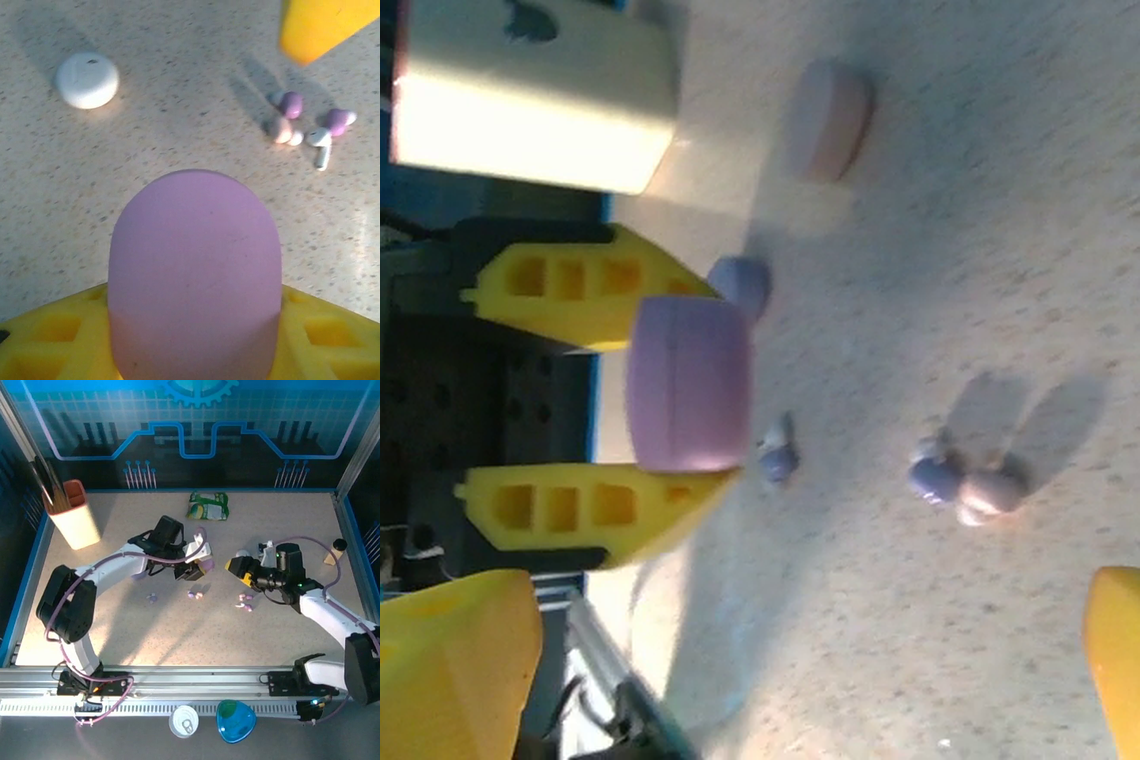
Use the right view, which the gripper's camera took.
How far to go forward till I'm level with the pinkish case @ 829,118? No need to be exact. approximately 26cm
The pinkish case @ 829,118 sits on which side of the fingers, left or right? right
